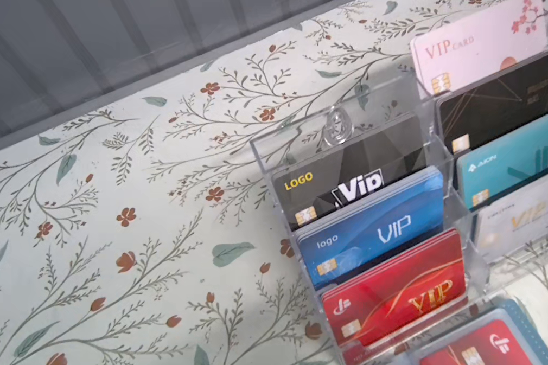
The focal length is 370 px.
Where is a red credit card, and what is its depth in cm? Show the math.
Pixel: (419, 280)
Edge pixels: (331, 326), (462, 259)
Apparent size = √((462 - 331)² + (326 - 259)²) = 147 px
Actual size ≈ 8.6 cm
Distance = focal length · actual size / apparent size = 370 · 8.6 / 147 = 21.6 cm
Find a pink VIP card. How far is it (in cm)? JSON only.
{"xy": [477, 45], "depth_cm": 21.5}
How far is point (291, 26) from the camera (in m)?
0.44
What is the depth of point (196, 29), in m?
0.42
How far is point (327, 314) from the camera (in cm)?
20.1
